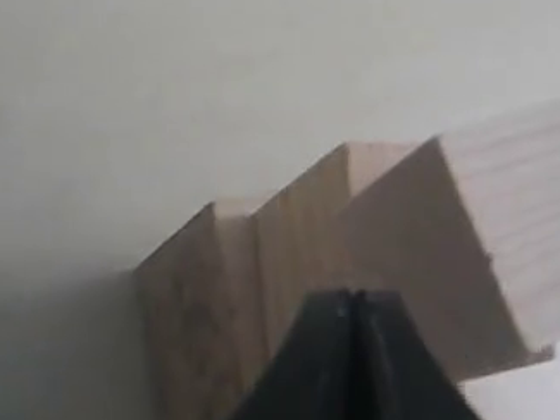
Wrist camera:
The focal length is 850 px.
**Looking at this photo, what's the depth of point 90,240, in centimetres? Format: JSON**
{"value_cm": 34.3}

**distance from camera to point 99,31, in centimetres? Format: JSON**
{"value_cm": 37.4}

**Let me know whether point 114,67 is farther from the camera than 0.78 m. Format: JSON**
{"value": false}

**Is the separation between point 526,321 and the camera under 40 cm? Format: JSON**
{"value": true}

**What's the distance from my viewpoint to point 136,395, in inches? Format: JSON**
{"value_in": 13.1}

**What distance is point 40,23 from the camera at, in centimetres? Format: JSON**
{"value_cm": 36.3}

